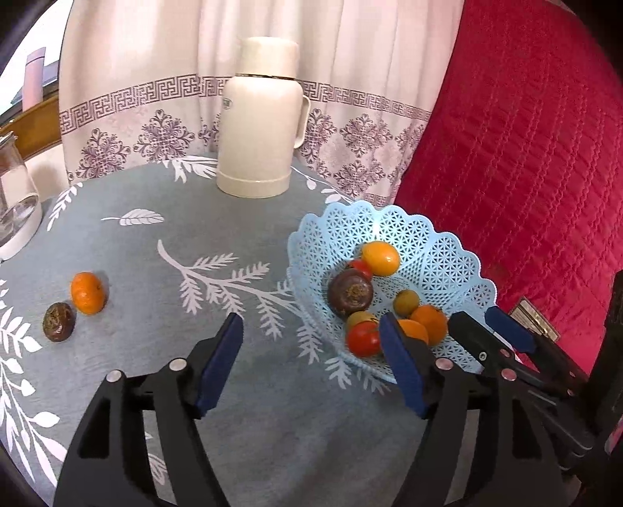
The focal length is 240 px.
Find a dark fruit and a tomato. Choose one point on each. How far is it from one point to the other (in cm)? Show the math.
Dark fruit: pixel (349, 295), depth: about 20.3 cm
Tomato: pixel (360, 265), depth: about 23.1 cm
Gap in the image plane: about 2.9 cm
Depth gap = 23.1 - 20.3 = 2.8 cm
Distance = sqrt(gap in the image plane^2 + depth gap^2) = sqrt(2.9^2 + 2.8^2) = 4.0 cm
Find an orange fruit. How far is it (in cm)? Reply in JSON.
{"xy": [429, 316], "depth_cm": 18.6}
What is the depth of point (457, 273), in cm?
23.8
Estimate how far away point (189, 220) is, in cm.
27.7
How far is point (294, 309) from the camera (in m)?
0.21
